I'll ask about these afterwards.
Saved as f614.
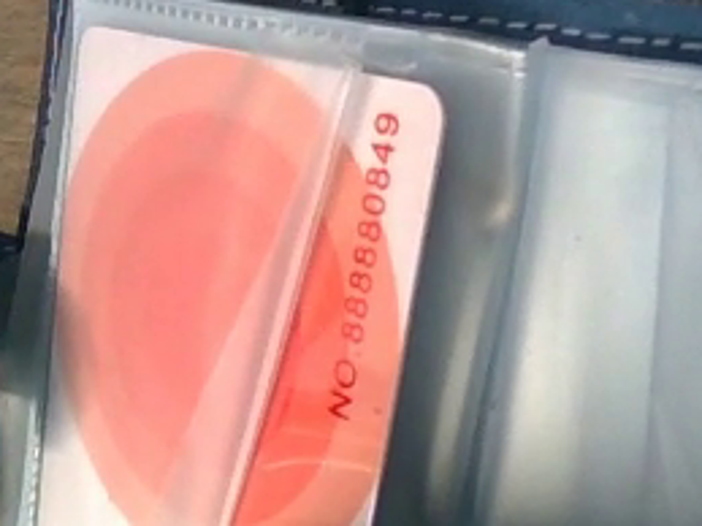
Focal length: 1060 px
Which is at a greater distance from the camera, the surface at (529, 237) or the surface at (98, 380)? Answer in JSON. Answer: {"result": "surface at (98, 380)"}
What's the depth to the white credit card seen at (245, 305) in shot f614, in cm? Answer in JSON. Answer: {"result_cm": 10.2}
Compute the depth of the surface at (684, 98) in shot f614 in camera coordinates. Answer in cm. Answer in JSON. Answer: {"result_cm": 7.9}
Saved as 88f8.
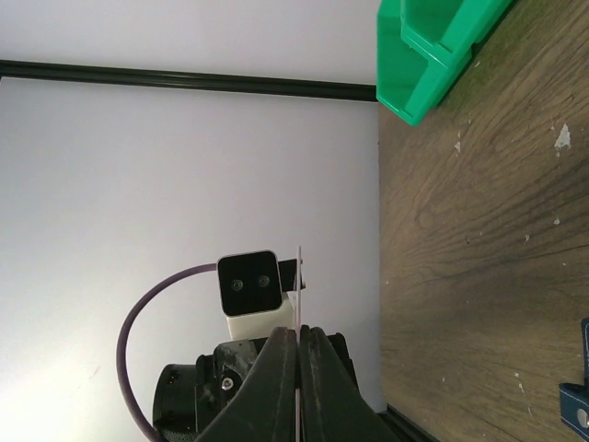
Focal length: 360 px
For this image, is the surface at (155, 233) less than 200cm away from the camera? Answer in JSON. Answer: {"result": true}
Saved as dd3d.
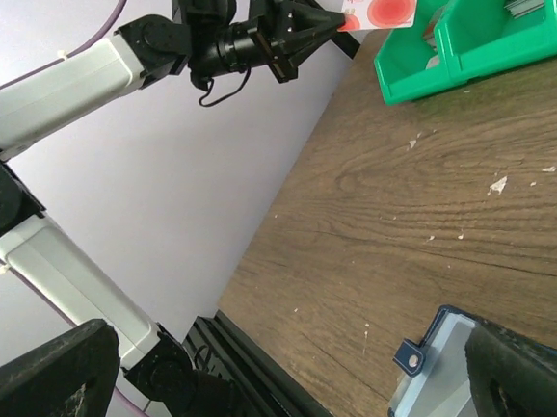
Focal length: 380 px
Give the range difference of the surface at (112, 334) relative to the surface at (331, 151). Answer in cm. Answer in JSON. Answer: {"result_cm": -59.0}
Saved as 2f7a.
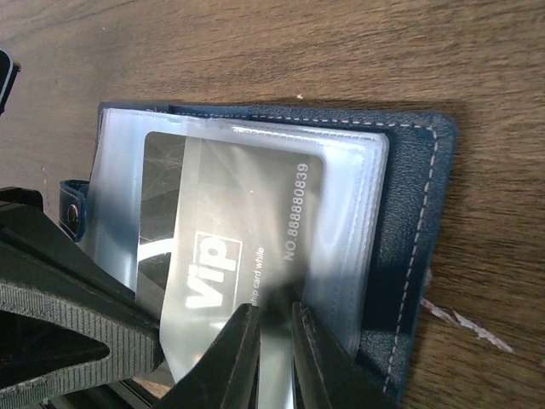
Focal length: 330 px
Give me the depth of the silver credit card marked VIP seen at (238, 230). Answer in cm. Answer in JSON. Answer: {"result_cm": 9.9}
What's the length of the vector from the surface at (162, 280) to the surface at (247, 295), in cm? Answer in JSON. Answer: {"result_cm": 3.2}
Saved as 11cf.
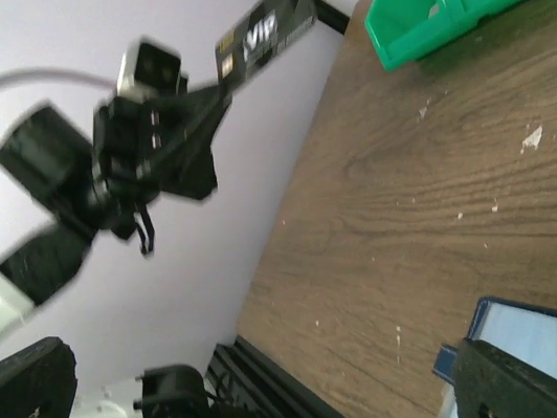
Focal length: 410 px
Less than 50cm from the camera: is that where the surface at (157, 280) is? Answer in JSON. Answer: {"result": false}
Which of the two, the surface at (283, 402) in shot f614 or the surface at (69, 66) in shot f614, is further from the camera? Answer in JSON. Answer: {"result": "surface at (69, 66) in shot f614"}
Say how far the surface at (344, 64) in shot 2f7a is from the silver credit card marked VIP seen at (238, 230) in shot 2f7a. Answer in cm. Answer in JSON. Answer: {"result_cm": 5.7}
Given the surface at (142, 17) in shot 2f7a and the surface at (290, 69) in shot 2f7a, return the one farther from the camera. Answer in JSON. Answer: {"result": "surface at (142, 17) in shot 2f7a"}
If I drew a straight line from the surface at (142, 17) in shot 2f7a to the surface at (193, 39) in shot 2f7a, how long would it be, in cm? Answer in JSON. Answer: {"result_cm": 4.0}
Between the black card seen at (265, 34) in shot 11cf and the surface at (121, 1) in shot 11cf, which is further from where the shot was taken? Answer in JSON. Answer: {"result": "surface at (121, 1) in shot 11cf"}
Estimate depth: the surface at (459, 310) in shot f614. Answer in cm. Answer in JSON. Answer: {"result_cm": 8.9}
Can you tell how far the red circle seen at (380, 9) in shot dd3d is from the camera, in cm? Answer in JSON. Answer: {"result_cm": 42.5}
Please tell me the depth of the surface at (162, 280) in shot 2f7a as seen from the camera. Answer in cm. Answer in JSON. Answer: {"result_cm": 11.2}
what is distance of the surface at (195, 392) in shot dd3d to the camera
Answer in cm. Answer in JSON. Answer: {"result_cm": 44.9}
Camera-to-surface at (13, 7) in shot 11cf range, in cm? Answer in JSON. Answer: {"result_cm": 67.0}
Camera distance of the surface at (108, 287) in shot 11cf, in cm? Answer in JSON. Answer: {"result_cm": 70.4}
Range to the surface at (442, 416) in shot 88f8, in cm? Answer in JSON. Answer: {"result_cm": 40.8}
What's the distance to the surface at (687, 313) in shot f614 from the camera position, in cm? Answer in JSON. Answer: {"result_cm": 7.8}
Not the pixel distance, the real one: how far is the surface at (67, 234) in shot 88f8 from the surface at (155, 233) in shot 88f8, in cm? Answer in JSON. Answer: {"result_cm": 18.7}
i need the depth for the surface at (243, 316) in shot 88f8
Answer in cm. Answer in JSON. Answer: {"result_cm": 24.1}
